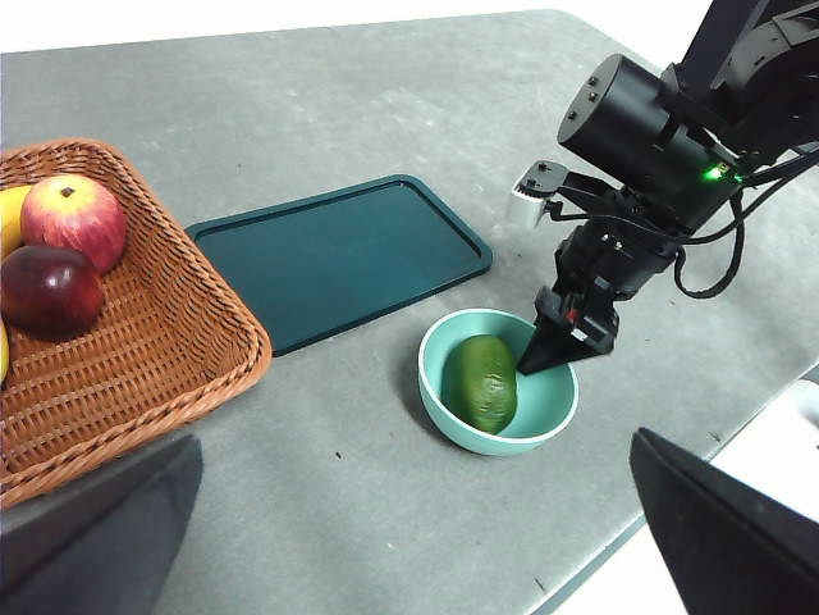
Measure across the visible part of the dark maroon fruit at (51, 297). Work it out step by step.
Actual span ≈ 6.6 cm
Edge pixels: (51, 247), (51, 341)
Span in pixels = 341 − 247 = 94 px
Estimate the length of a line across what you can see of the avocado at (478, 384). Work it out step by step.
Actual span ≈ 4.3 cm
Edge pixels: (458, 386), (515, 382)
Span in pixels = √((515 − 458)² + (386 − 382)²) = 57 px
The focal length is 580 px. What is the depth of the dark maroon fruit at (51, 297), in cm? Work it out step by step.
Depth = focal length × actual span ÷ span in pixels = 580 × 6.6 ÷ 94 = 40.7 cm
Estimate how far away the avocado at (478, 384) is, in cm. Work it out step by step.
Depth = focal length × actual span ÷ span in pixels = 580 × 4.3 ÷ 57 = 43.8 cm
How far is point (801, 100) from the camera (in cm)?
32.1
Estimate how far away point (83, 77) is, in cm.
66.7
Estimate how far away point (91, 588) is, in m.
0.09
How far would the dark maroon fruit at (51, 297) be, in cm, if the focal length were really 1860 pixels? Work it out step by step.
Depth = focal length × actual span ÷ span in pixels = 1860 × 6.6 ÷ 94 = 130.6 cm
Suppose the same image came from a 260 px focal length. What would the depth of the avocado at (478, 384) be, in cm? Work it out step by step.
Depth = focal length × actual span ÷ span in pixels = 260 × 4.3 ÷ 57 = 19.6 cm
